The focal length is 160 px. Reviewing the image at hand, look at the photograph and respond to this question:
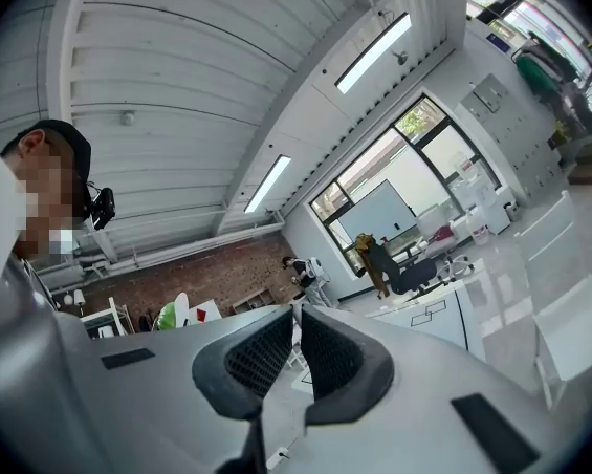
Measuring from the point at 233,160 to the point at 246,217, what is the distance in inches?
70.52

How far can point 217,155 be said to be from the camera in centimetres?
162.8

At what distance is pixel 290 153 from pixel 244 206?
1367 millimetres

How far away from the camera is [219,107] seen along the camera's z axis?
3.691 ft

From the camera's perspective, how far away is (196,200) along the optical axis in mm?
2084

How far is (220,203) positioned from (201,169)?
2.901ft

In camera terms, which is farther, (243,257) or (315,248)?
(315,248)

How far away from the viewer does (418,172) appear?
93.13 inches

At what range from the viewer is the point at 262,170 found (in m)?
2.357

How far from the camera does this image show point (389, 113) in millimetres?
2146

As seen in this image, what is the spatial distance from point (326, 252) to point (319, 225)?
66.0 centimetres

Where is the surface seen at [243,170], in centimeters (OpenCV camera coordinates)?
(-69.6, -88.3, 194.0)

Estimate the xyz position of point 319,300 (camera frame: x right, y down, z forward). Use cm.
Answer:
(45.4, 124.9, 299.9)

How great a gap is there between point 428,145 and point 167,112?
12.260ft

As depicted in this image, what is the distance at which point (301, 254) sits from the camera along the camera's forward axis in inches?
169.25

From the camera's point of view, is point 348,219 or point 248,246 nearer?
point 348,219

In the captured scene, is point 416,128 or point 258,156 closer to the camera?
point 258,156

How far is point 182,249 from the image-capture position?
7.529 feet

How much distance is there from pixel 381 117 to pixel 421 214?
1.853 metres

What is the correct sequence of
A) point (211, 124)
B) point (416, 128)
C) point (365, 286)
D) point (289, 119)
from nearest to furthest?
point (211, 124) < point (289, 119) < point (416, 128) < point (365, 286)

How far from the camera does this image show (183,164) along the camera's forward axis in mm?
1443

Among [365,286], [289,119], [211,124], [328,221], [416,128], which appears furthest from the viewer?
[328,221]

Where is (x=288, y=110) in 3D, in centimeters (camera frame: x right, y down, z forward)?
(-7.0, -129.8, 135.8)
